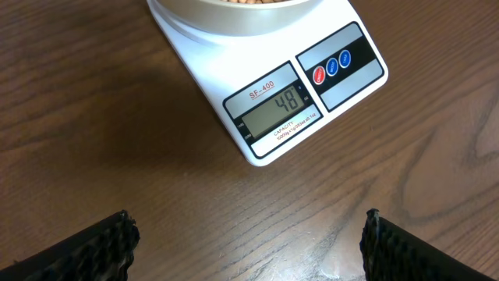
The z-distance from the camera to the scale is 8.2 in.
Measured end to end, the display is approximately 2.0 in.
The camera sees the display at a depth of 8.1 in.
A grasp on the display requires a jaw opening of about 0.8 in.
